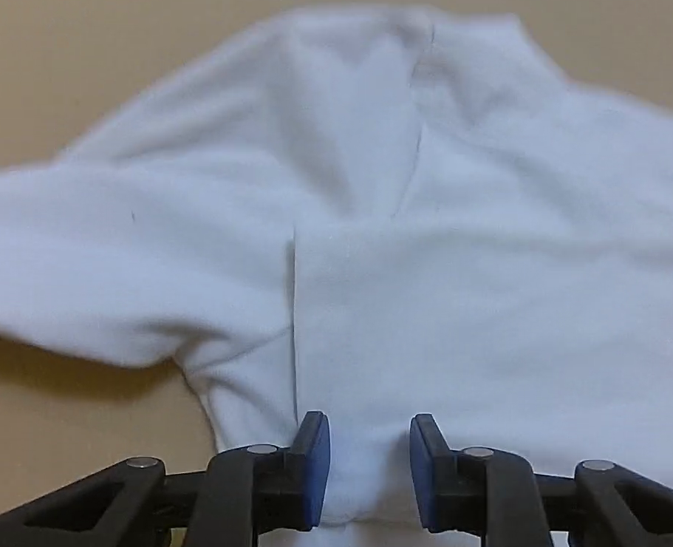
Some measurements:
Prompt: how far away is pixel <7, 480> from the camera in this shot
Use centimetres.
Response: ~16.9 centimetres.

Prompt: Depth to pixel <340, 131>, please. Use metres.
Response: ~0.218 metres.

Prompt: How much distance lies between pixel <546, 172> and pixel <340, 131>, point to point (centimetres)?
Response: ~9.4 centimetres.

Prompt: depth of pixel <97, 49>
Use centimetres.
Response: ~29.3 centimetres.

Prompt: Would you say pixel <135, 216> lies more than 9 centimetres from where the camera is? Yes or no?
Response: Yes.

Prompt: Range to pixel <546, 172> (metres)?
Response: ~0.233 metres.

